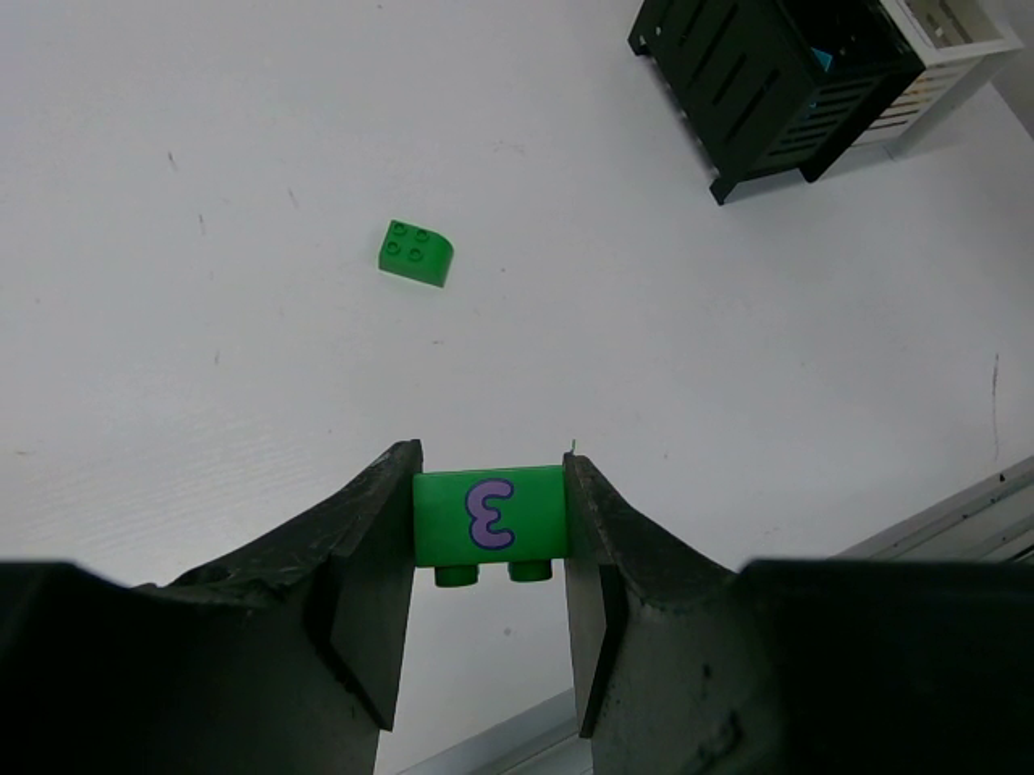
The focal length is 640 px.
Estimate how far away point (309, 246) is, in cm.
44.5
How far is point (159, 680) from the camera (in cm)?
3.0
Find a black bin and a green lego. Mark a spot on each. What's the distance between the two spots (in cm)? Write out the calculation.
Black bin: pixel (740, 65), depth ≈ 46.8 cm
Green lego: pixel (417, 254), depth ≈ 43.8 cm
Gap in the image plane ≈ 27.8 cm
Depth gap = 46.8 − 43.8 = 3.0 cm
Total distance = √(gap in the image plane² + depth gap²) = √(27.8² + 3.0²) = 28.0 cm
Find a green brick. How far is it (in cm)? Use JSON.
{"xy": [458, 507], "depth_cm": 10.4}
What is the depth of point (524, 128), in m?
0.518
